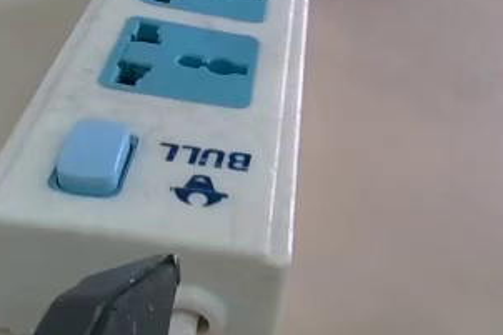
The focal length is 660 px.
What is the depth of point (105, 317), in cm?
7.5
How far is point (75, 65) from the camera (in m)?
0.149
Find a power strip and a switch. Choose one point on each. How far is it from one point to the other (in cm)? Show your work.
Power strip: at (154, 144), depth ≈ 13.4 cm
Switch: at (99, 145), depth ≈ 12.6 cm
Offset in the image plane ≈ 0.9 cm
Depth offset = 13.4 - 12.6 = 0.8 cm
Distance = sqrt(offset in the image plane^2 + depth offset^2) = sqrt(0.9^2 + 0.8^2) = 1.2 cm
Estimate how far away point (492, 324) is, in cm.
15.9
